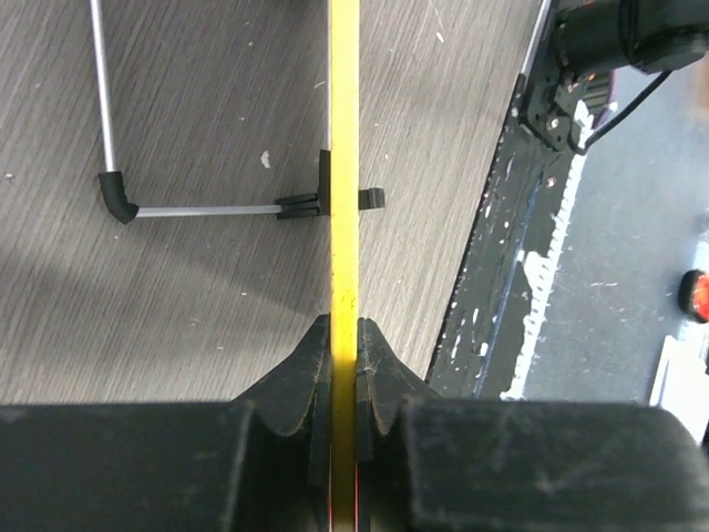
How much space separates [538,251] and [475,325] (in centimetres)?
10.9

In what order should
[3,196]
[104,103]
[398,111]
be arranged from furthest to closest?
[398,111]
[104,103]
[3,196]

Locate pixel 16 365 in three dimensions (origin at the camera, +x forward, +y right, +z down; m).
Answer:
(0.224, -0.161, 0.047)

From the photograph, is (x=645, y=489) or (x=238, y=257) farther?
(x=238, y=257)

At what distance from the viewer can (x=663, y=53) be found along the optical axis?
37.6 cm

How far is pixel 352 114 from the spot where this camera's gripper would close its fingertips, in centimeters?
6.7

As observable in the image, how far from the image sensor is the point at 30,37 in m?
0.22

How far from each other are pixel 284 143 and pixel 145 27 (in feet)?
0.32

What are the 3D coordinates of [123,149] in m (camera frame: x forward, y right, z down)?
(0.246, -0.120, -0.061)

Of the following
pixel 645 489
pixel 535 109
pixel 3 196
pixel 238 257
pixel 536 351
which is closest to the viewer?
pixel 645 489

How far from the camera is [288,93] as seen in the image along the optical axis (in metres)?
0.30

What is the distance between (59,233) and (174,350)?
85 mm

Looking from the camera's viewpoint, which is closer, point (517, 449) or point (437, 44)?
point (517, 449)

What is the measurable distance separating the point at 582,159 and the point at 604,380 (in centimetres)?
25.7

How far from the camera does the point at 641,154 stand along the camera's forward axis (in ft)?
1.91

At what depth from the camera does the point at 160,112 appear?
255 mm

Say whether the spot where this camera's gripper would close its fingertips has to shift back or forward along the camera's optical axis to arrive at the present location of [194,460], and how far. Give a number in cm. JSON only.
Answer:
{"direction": "back", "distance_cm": 11.2}

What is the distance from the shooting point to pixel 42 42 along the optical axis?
0.730 ft

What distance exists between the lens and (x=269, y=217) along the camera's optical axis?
0.977 feet

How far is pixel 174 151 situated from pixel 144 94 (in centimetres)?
3.2

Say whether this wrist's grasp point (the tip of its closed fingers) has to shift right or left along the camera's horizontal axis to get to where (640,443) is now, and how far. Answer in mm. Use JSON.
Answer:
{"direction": "right", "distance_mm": 23}

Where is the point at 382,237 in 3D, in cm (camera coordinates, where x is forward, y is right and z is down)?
(35.2, 2.1, -2.1)

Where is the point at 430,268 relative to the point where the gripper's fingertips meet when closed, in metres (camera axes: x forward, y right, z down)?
(0.233, 0.064, -0.017)

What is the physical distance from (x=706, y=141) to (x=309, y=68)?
676mm

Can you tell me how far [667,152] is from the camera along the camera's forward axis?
624mm

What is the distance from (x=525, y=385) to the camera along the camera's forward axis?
0.46 meters

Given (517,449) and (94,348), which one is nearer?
(517,449)
